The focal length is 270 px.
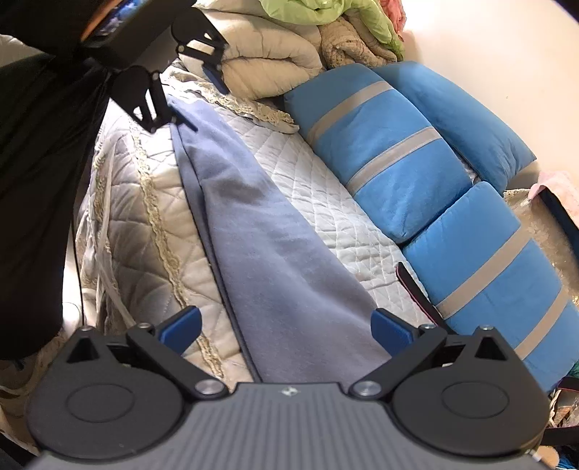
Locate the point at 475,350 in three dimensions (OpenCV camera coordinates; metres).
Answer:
(0.058, 0.033, 0.064)

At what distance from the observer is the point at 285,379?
0.183 m

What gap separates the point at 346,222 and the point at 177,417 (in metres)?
0.490

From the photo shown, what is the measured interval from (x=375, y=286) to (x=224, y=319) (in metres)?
0.302

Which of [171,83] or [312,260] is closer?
[312,260]

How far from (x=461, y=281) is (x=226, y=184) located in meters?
0.556

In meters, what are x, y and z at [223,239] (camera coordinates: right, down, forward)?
(-0.058, -0.005, 0.235)

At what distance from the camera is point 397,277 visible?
1.731ft

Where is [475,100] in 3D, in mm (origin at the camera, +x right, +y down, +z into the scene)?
(655, -507, 665)

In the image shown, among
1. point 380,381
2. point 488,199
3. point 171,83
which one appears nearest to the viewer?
point 380,381

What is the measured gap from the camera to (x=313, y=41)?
695mm

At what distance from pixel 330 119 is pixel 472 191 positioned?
452 millimetres

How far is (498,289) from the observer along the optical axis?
48.0 centimetres

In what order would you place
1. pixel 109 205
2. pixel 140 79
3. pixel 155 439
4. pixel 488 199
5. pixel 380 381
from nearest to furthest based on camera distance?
pixel 155 439 < pixel 380 381 < pixel 140 79 < pixel 109 205 < pixel 488 199

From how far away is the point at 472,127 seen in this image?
0.625 meters

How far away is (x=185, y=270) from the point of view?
221mm

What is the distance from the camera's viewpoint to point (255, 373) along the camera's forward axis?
18.7 cm

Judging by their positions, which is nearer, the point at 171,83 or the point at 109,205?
the point at 109,205

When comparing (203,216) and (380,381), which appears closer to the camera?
(380,381)

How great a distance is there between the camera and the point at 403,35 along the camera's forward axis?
0.923 m

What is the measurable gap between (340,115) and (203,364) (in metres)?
0.741

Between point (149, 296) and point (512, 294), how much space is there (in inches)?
27.51

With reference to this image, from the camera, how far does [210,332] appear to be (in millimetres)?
198
